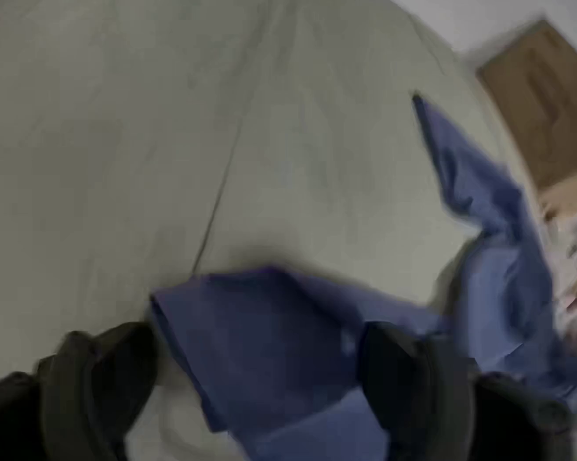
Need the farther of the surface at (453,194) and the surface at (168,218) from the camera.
the surface at (453,194)

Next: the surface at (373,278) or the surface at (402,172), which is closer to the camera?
the surface at (373,278)

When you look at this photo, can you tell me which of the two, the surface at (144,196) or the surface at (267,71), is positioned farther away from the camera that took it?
the surface at (267,71)

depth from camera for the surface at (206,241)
about 3.6 inches

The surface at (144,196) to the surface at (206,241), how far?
about 1.2 inches

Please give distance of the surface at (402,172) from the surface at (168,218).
about 5.8 inches

